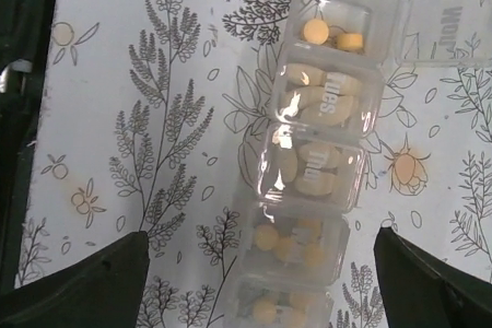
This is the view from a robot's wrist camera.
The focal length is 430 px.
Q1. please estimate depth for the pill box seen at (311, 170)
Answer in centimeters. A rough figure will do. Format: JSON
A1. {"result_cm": 16}

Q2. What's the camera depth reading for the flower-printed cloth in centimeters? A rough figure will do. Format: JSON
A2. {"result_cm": 19}

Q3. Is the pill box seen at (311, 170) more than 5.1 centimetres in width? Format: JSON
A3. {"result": false}

